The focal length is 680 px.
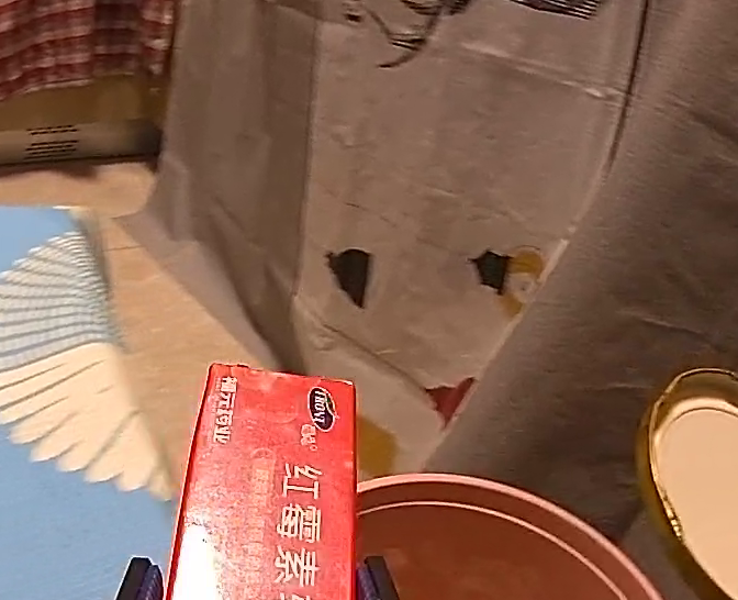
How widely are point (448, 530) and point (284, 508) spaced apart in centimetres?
27.4

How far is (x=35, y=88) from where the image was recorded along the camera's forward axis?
1.022 m

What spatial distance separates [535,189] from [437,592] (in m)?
0.282

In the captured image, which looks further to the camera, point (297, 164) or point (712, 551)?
point (297, 164)

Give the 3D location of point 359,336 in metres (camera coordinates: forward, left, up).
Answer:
(0.652, 0.009, -0.035)

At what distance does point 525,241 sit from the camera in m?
0.495

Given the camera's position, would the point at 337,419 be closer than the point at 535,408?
Yes

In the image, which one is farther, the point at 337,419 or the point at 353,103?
the point at 353,103

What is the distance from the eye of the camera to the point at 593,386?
391 mm

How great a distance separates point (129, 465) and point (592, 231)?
0.903 feet

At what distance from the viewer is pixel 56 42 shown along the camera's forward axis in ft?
3.238

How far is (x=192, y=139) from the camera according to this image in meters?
0.990

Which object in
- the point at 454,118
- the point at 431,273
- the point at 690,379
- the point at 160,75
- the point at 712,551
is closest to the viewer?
the point at 712,551

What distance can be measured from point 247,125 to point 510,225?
0.453 metres

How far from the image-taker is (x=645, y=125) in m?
0.343

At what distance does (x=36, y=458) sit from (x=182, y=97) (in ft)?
2.839

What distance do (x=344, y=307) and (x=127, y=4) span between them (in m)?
0.762

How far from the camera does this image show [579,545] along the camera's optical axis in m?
0.356

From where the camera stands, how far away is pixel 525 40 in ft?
1.450

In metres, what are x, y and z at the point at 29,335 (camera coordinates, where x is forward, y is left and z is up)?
(0.320, 0.176, -0.015)

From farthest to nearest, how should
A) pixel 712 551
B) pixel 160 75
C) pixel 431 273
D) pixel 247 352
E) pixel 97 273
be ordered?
pixel 160 75
pixel 247 352
pixel 431 273
pixel 97 273
pixel 712 551

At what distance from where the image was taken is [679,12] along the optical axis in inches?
13.06

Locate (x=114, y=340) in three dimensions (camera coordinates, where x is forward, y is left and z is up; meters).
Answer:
(0.338, 0.133, -0.019)
